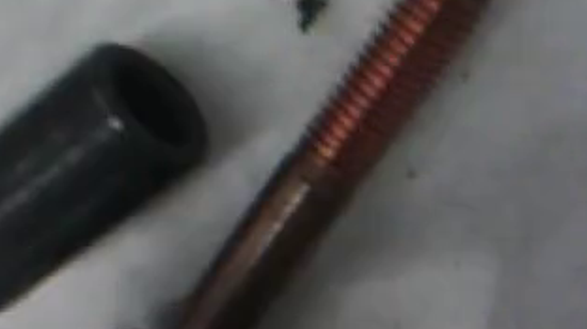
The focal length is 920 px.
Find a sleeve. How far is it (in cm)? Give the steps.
Position in the image: (51, 177)
Endpoints: (2, 126), (97, 238)
Apparent span = sqrt((97 - 2)^2 + (238 - 126)^2) = 147 px
Real span ≈ 1.6 cm
Distance = focal length * real span / apparent span = 920 * 1.6 / 147 = 10.0 cm
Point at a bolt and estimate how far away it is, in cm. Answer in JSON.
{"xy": [296, 198], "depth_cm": 11.0}
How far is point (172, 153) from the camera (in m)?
0.105
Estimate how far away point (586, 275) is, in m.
0.121
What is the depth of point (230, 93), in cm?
11.3
